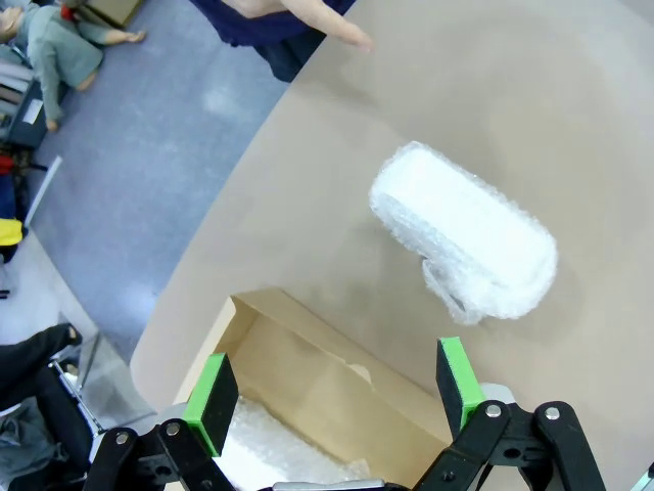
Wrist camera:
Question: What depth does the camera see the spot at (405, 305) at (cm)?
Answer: ~34.5 cm

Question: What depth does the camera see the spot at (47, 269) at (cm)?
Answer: ~181.5 cm

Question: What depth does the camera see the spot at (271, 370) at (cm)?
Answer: ~37.8 cm

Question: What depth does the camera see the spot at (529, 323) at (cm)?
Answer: ~31.2 cm

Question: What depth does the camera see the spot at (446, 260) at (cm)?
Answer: ~26.3 cm

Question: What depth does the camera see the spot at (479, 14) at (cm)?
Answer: ~32.6 cm

